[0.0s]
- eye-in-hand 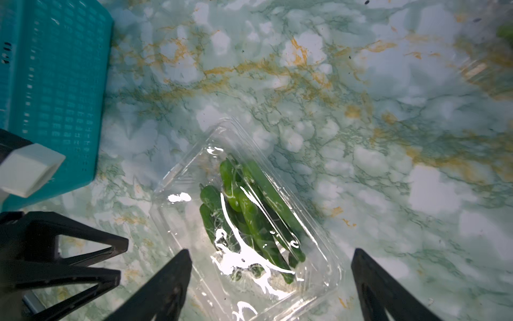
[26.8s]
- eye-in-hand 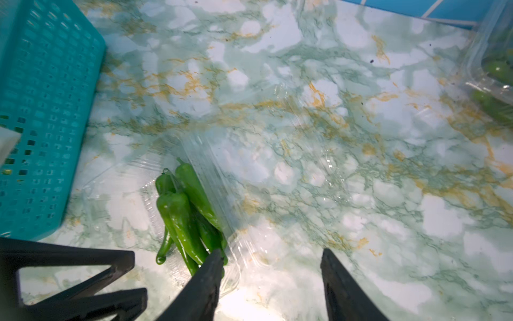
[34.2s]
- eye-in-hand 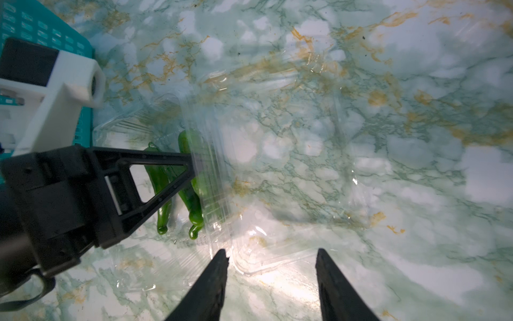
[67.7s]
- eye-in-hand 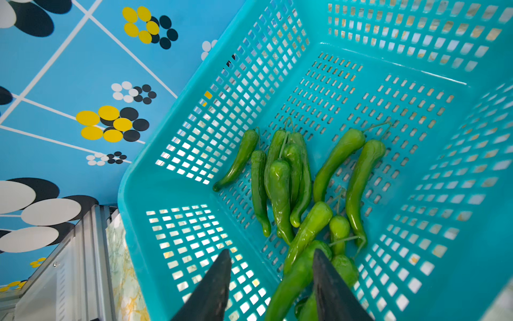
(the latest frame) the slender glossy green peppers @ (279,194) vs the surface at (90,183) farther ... The surface at (90,183)
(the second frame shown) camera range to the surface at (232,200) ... 22.9 cm
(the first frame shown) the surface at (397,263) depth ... 17.9 cm
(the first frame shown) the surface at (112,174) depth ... 29.7 cm
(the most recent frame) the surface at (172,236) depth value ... 19.3 cm
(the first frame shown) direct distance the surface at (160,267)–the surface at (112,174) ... 16.4 cm
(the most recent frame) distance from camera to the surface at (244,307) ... 16.8 cm
